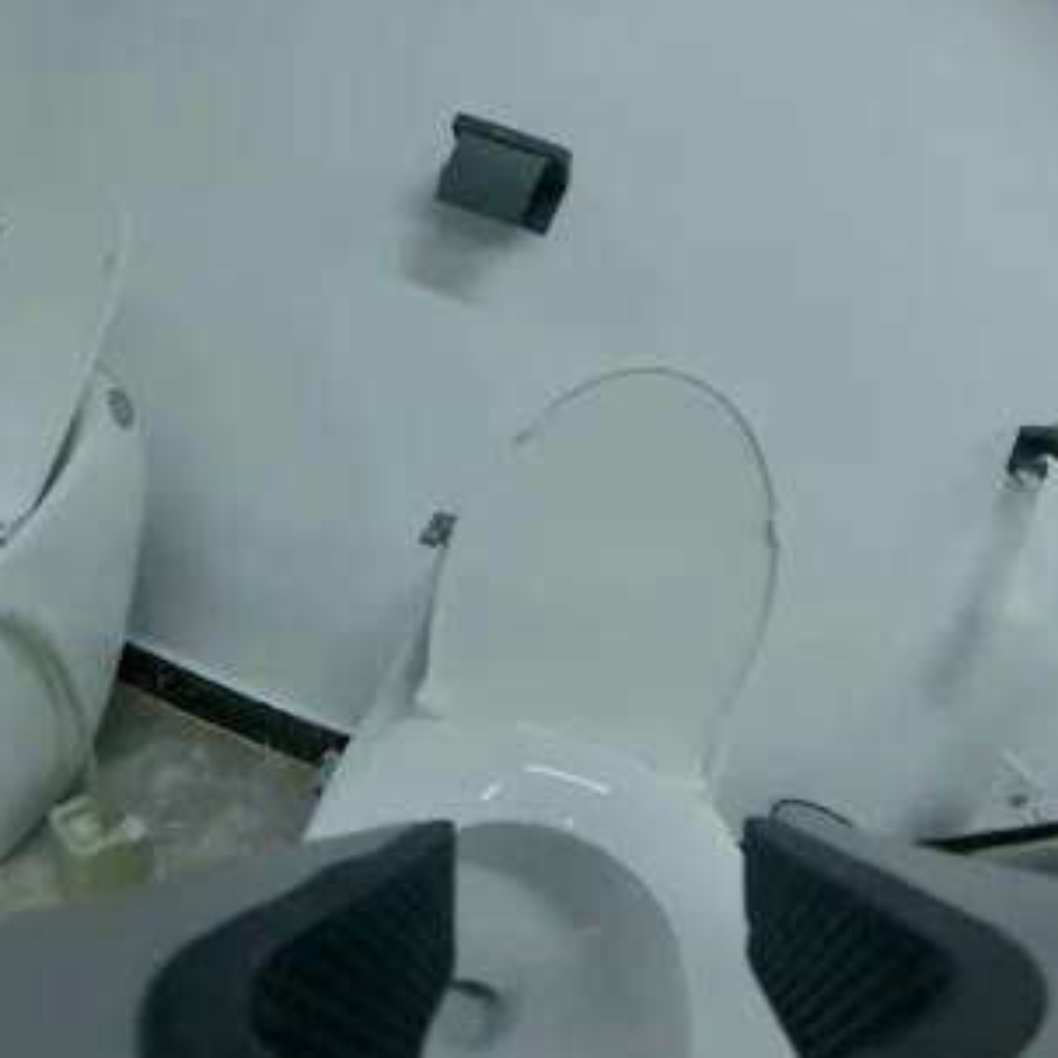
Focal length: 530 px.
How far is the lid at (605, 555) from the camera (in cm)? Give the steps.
True size ≈ 34.1 cm
Edge pixels: (457, 520), (770, 594)
Size in pixels = √((770 − 457)² + (594 − 520)²) = 322 px
Distance from the camera = focal length × true size ÷ size in pixels = 530 × 34.1 ÷ 322 = 56.1 cm
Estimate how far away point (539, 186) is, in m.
0.674
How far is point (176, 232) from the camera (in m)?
0.647
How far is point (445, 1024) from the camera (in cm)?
46.9
